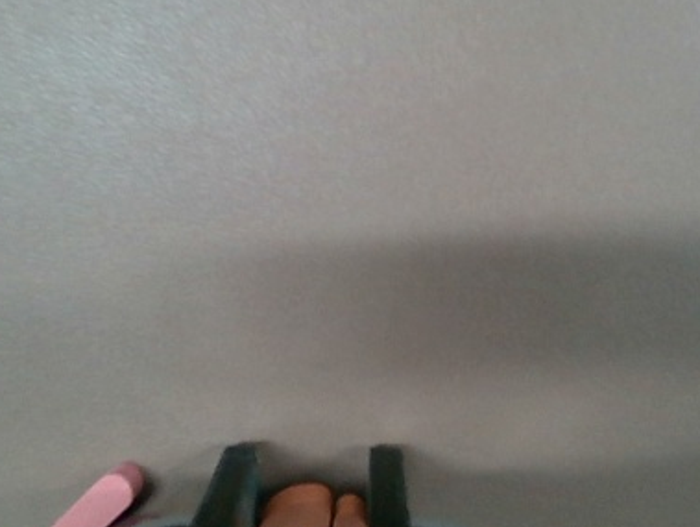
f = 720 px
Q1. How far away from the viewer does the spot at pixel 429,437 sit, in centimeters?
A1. About 16 cm

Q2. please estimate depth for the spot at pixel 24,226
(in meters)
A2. About 0.16 m

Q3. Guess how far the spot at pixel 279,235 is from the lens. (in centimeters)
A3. About 16 cm

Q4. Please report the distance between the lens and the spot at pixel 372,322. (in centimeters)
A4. About 16 cm

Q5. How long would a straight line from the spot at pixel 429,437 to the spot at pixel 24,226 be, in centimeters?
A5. About 10 cm

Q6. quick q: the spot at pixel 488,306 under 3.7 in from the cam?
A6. No

